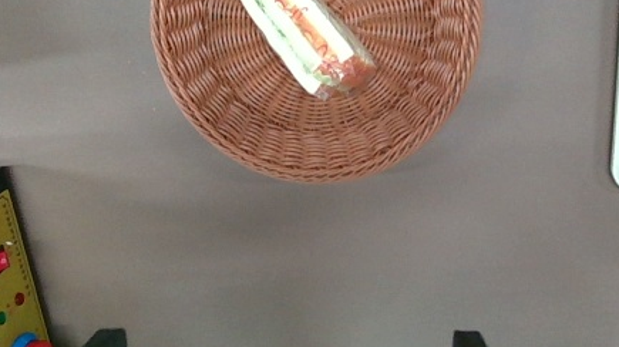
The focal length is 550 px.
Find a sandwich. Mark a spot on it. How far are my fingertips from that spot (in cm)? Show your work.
Where the fingertips would meet: pixel (294, 339), depth ≈ 16.3 cm
Sandwich: pixel (302, 24), depth ≈ 44.5 cm
Ahead = object depth - fingertip depth = 44.5 - 16.3 = 28.2 cm
Right of the fingertips ≈ -1.5 cm
Down from the fingertips ≈ -16.3 cm
Total distance = √(ahead² + right² + down²) = √(28.2² + (-1.5)² + (-16.3)²) = 32.6 cm
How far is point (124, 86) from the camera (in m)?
0.565
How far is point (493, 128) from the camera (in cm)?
57.3
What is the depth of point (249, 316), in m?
0.652
